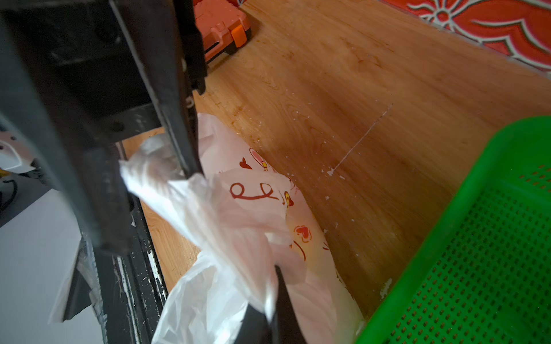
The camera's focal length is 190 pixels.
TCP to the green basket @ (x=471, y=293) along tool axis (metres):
0.090
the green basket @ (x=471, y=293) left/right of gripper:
right
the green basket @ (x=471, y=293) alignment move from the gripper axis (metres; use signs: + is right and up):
0.252, -0.151
